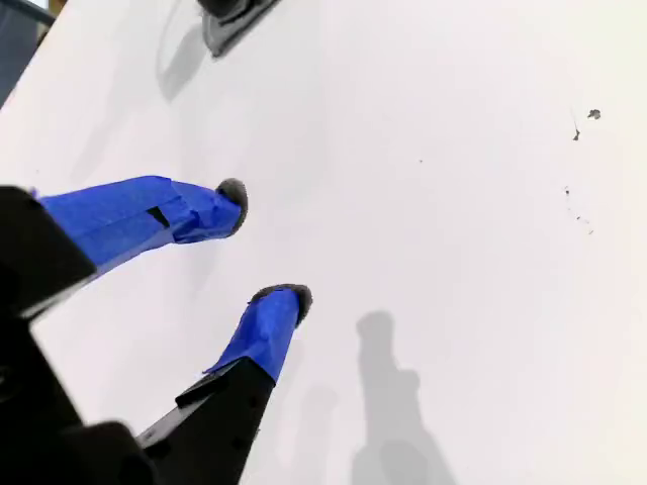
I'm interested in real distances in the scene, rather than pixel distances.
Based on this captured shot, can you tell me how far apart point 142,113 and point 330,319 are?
0.305 m

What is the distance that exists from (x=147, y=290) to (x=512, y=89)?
0.278m

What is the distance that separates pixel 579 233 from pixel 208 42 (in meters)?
0.302

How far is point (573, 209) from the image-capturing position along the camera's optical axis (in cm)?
16.0

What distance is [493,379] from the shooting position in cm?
16.6

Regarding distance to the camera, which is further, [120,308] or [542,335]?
[120,308]

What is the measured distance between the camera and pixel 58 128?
58.6 centimetres

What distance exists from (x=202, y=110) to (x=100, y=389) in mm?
228

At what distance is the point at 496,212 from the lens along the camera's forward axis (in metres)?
0.177

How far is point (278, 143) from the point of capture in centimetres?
27.4

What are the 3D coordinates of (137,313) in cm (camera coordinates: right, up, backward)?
(-14.2, -5.3, -34.3)

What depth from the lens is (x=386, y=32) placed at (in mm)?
234

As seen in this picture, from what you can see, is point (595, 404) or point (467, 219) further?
point (467, 219)

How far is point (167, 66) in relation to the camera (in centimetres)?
40.5

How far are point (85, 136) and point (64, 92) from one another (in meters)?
0.150

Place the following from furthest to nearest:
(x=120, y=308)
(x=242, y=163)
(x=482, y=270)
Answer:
(x=120, y=308)
(x=242, y=163)
(x=482, y=270)

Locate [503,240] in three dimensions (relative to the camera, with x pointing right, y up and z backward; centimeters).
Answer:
(6.7, 0.0, -17.4)

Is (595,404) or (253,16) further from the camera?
(253,16)

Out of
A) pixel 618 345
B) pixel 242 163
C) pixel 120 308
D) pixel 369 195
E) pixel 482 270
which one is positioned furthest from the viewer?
pixel 120 308

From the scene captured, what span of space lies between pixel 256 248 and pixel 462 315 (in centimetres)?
13.3

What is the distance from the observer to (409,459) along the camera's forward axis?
7.09 inches

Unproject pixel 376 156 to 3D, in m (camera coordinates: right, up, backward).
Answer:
(0.024, 0.042, -0.222)

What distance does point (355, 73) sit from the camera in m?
0.243
